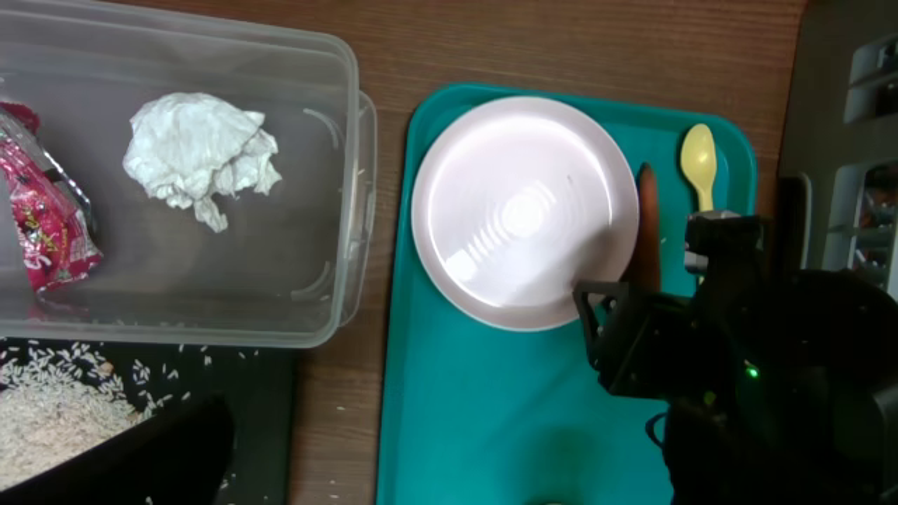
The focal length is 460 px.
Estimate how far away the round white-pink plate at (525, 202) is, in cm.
38.0
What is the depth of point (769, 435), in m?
0.193
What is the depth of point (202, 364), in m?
0.355
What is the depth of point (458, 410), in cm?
38.0
